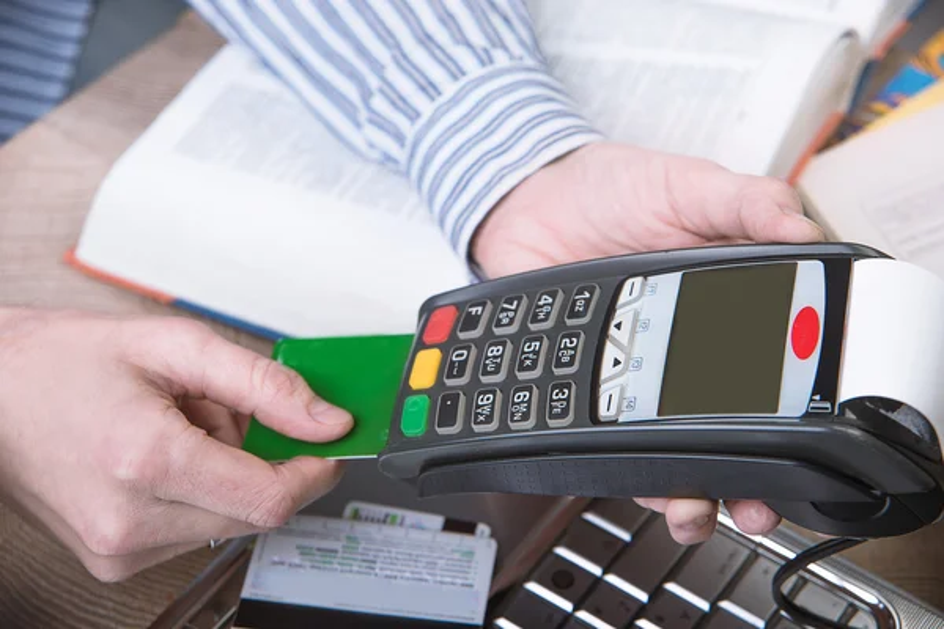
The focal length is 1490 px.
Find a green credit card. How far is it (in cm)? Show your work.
Pixel: (343, 387)
Edge pixels: (261, 458), (413, 335)
Span in the image = √((413 − 261)² + (458 − 335)²) = 196 px
Physical span ≈ 8.0 cm
Distance from the camera = focal length × physical span ÷ span in the image = 1490 × 8.0 ÷ 196 = 60.8 cm
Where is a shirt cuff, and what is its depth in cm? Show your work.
Pixel: (490, 143)
Edge pixels: (425, 202), (559, 82)
Span in the image = √((559 − 425)² + (202 − 82)²) = 180 px
Physical span ≈ 8.4 cm
Distance from the camera = focal length × physical span ÷ span in the image = 1490 × 8.4 ÷ 180 = 69.5 cm
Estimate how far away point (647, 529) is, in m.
0.59
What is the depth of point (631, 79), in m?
0.74
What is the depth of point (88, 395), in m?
0.59
